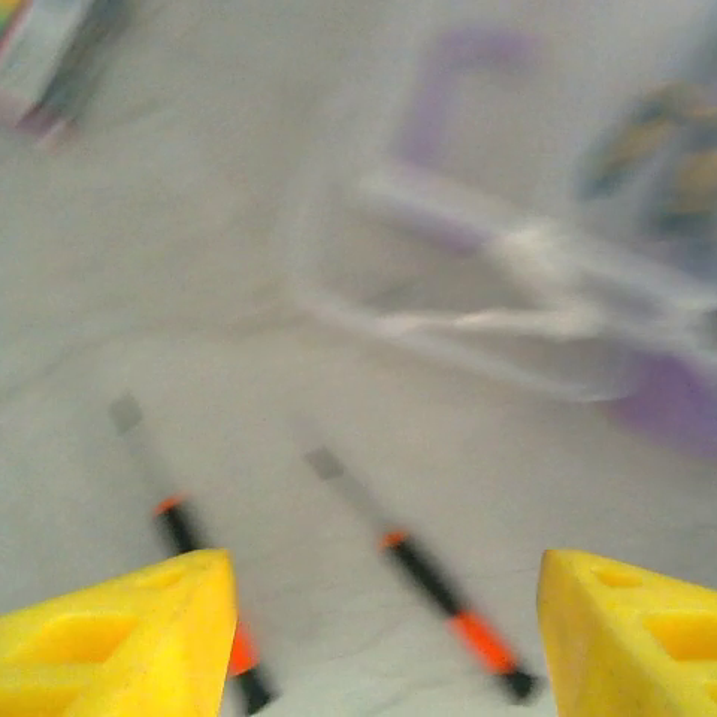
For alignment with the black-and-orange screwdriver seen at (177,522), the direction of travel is left.
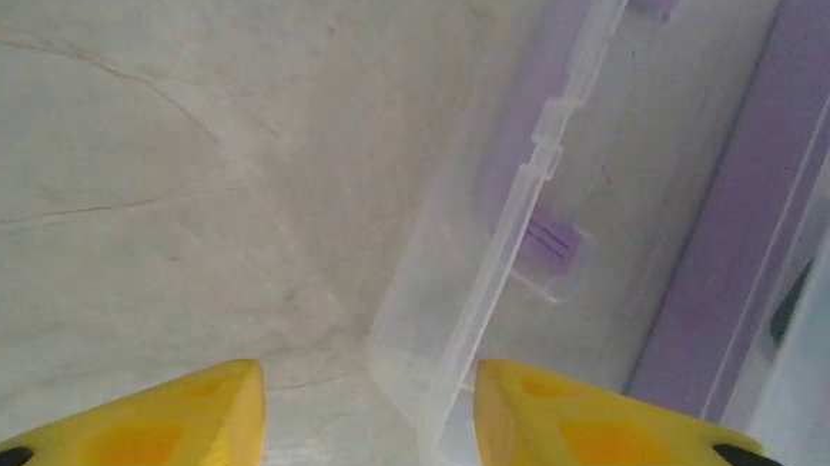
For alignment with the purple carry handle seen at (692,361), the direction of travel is right.
